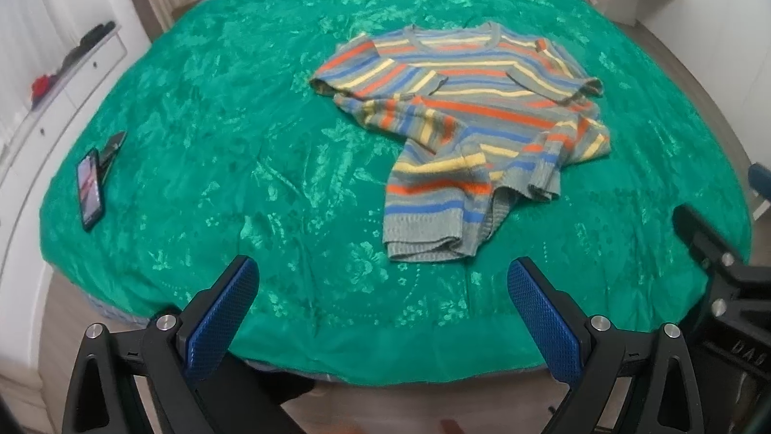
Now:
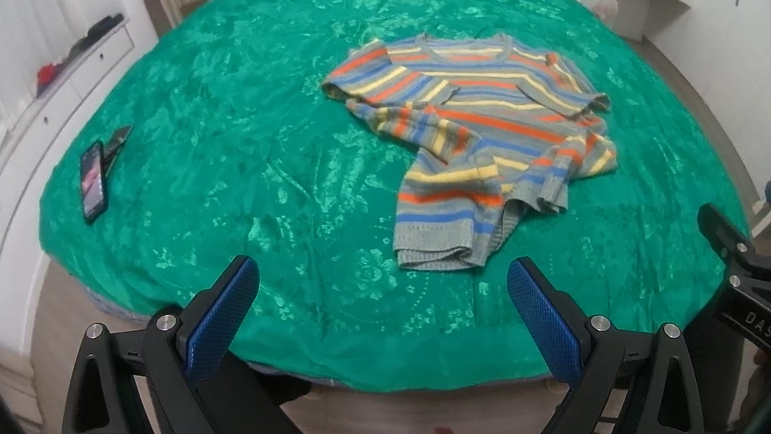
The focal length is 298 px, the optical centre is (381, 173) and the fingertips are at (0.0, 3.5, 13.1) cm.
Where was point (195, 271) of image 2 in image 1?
[191, 272]
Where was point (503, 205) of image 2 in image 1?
[492, 193]
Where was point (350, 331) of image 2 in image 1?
[343, 326]
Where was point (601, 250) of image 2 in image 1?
[596, 236]
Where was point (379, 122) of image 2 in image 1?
[366, 116]
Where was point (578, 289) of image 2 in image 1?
[575, 280]
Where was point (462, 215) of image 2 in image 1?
[451, 205]
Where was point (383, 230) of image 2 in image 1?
[372, 223]
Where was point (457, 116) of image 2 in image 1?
[445, 105]
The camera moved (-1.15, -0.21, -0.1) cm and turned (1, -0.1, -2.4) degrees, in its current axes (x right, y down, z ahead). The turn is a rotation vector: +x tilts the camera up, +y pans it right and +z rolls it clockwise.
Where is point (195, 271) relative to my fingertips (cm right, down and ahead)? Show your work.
Same point in image 1: (191, 272)
Lens distortion: too large to triangulate
Depth by eye ≈ 26.0 cm
Right of the camera ≈ -19.8 cm
Down from the camera ≈ 10.5 cm
Offset = (right, down, depth) − fingertips = (-19.8, 10.5, 26.0) − (0.0, 3.5, 13.1) = (-19.8, 7.0, 12.9) cm
Between the fingers? no
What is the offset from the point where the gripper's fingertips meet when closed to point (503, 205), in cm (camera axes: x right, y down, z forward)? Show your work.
Same point in image 1: (492, 193)
Lens distortion: too large to triangulate
Depth by eye ≈ 24.5 cm
Right of the camera ≈ 10.7 cm
Down from the camera ≈ 2.8 cm
Offset = (right, down, depth) − fingertips = (10.7, 2.8, 24.5) − (0.0, 3.5, 13.1) = (10.7, -0.7, 11.4) cm
Between the fingers? no
